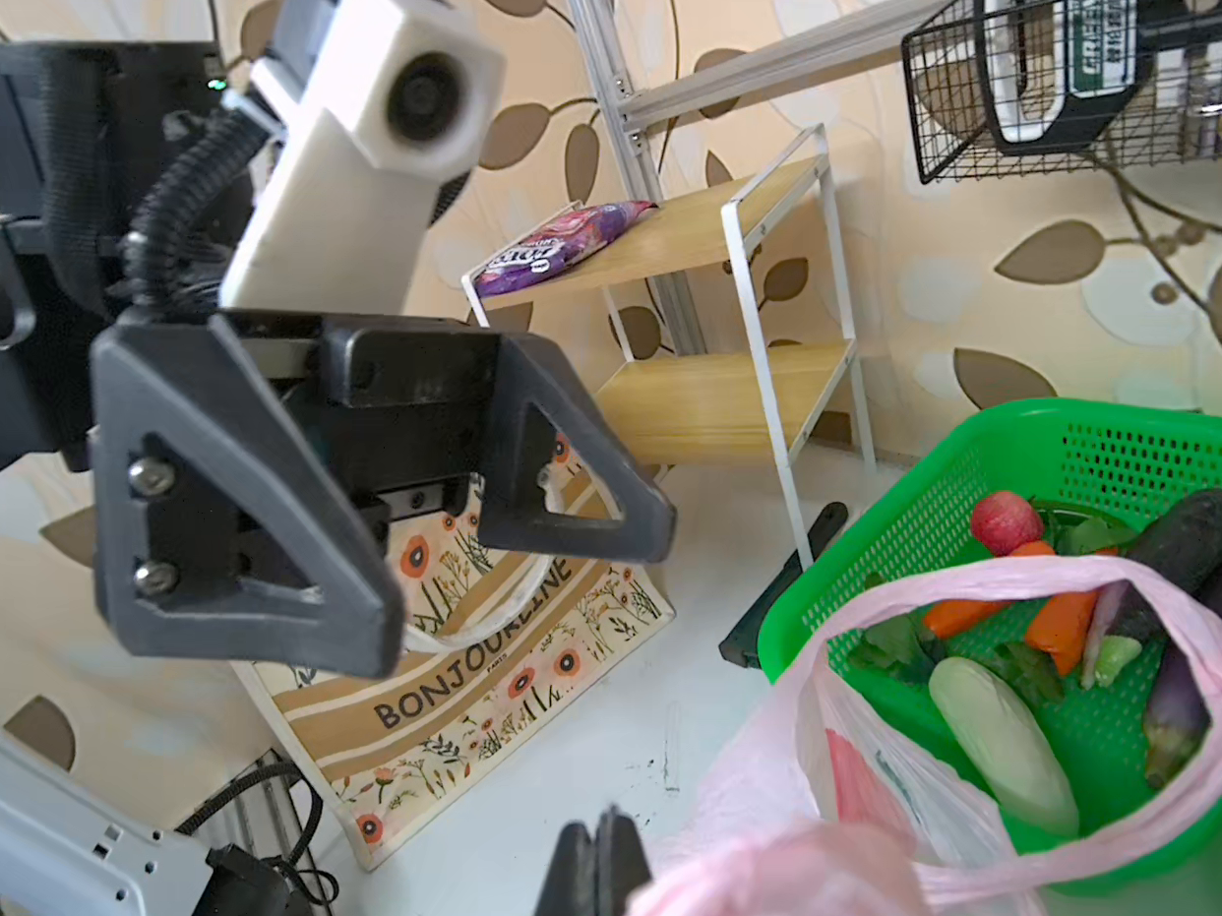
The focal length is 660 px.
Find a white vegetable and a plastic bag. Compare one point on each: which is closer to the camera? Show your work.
White vegetable: pixel (989, 719), depth ≈ 42.9 cm
Plastic bag: pixel (838, 842), depth ≈ 8.2 cm
Comparison: 8.2 < 42.9
Closer: plastic bag
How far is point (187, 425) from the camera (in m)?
0.123
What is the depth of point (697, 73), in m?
0.715
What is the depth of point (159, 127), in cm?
19.1
